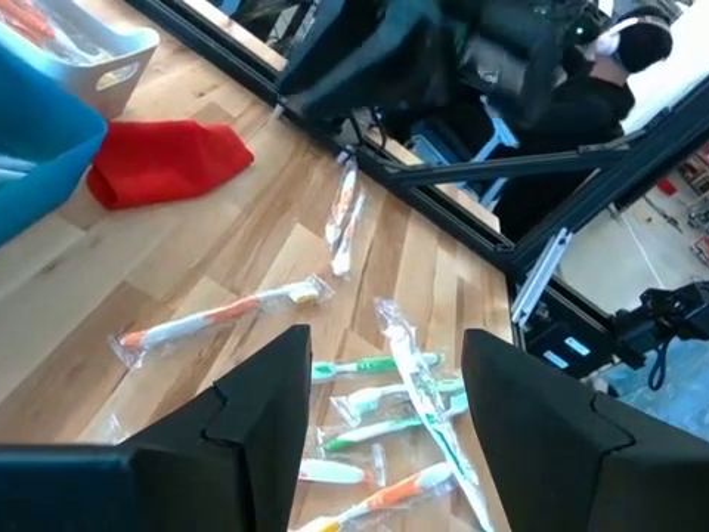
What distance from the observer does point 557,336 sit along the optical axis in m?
0.772

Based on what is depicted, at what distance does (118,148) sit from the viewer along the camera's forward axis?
0.411 meters

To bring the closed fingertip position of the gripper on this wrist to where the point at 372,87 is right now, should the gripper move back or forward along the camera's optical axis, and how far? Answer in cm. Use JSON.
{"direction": "forward", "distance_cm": 14.3}

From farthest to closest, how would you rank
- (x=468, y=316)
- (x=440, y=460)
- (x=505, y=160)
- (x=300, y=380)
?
(x=505, y=160), (x=468, y=316), (x=440, y=460), (x=300, y=380)

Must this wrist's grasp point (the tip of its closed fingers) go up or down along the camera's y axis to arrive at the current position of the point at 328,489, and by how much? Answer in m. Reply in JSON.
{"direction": "down", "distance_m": 0.136}

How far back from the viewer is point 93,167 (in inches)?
15.27

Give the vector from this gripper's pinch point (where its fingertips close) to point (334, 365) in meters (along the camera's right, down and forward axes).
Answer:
(-0.024, 0.065, 0.297)

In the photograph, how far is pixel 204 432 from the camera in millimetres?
60

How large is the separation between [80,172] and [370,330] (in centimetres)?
28.3

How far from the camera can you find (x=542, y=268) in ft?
2.225

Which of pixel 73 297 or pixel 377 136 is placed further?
pixel 377 136

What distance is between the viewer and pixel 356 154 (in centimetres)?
68.0

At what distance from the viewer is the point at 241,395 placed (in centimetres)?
7.1

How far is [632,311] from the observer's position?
798 millimetres

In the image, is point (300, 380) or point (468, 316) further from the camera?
point (468, 316)

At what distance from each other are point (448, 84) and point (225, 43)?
1.770 feet

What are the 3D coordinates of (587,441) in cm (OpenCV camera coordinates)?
(2.9, 2.2, 6.1)

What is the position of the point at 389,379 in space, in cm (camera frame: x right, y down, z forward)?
(3.1, 10.3, 43.6)

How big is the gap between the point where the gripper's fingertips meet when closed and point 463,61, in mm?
180

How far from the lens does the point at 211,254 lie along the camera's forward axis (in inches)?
16.26

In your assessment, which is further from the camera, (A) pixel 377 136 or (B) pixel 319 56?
(A) pixel 377 136

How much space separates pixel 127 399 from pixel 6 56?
0.254 meters

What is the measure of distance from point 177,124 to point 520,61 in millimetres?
336

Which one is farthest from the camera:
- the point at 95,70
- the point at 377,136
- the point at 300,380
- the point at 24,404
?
the point at 377,136

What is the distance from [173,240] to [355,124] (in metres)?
0.371

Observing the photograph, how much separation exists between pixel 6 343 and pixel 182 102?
1.176 feet

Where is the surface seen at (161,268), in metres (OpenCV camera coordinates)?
(-0.152, 0.002, 0.372)
